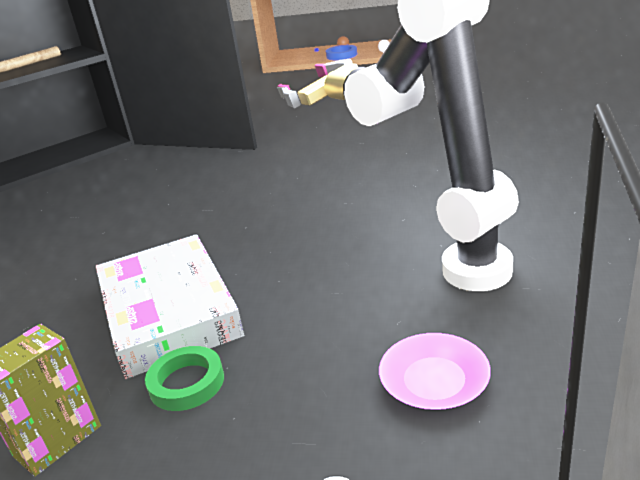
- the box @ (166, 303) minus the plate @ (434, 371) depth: 138 mm
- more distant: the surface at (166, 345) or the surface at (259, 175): the surface at (259, 175)
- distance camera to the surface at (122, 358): 947 mm
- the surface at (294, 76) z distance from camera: 2225 mm
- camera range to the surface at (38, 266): 1298 mm
